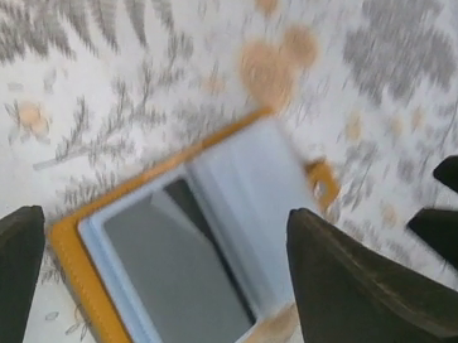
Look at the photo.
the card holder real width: 0.097 metres
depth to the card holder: 0.272 metres
